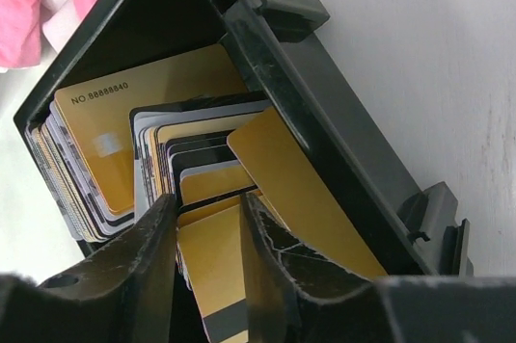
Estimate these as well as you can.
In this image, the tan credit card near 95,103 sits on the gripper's left.
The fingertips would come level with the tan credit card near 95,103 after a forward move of 38mm.
